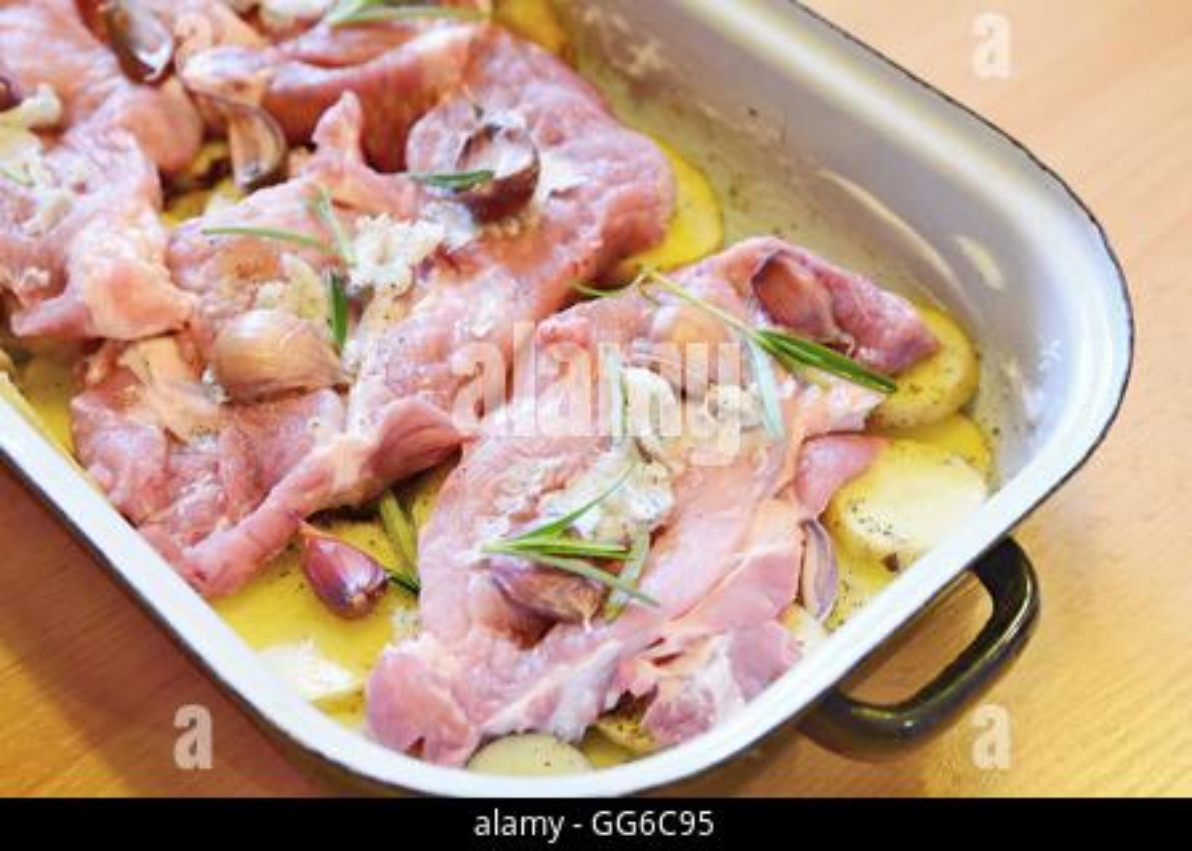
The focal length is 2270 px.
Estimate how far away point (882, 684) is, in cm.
54.4
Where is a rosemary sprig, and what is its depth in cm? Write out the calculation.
Position in the image: (783, 344)
Endpoints: (647, 277), (892, 392)
Apparent span = √((892 - 647)² + (392 - 277)²) = 271 px
Actual span ≈ 6.7 cm
Depth = focal length · actual span / apparent span = 2270 · 6.7 / 271 = 56.1 cm
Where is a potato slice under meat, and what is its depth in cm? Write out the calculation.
Position in the image: (905, 503)
Endpoints: (834, 535), (975, 472)
Apparent span = √((975 - 834)² + (535 - 472)²) = 154 px
Actual span ≈ 3.8 cm
Depth = focal length · actual span / apparent span = 2270 · 3.8 / 154 = 56.0 cm
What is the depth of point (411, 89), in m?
0.63
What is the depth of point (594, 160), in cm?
61.3
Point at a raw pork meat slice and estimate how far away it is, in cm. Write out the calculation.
Position in the image: (384, 323)
Endpoints: (134, 519), (607, 115)
Apparent span = √((607 - 134)² + (519 - 115)²) = 622 px
Actual span ≈ 16.1 cm
Depth = focal length · actual span / apparent span = 2270 · 16.1 / 622 = 58.8 cm
